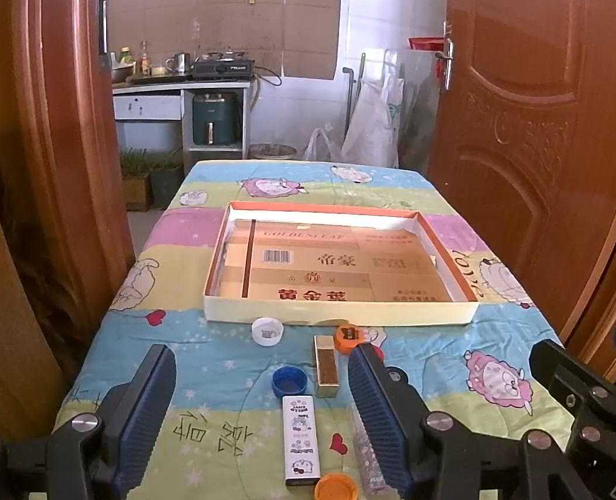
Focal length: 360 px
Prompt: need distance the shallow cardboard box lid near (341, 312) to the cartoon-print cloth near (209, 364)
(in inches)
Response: 5.5 inches

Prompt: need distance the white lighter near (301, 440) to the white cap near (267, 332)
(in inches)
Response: 5.0 inches

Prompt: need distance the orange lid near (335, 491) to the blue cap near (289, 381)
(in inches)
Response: 4.3 inches

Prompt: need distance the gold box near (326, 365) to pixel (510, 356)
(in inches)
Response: 8.5 inches

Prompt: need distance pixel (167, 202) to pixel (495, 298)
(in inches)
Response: 75.5 inches

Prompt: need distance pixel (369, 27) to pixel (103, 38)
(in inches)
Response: 84.7 inches

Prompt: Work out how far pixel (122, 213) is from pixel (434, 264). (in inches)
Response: 16.3 inches

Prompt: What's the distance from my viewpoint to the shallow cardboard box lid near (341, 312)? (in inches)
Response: 14.1 inches

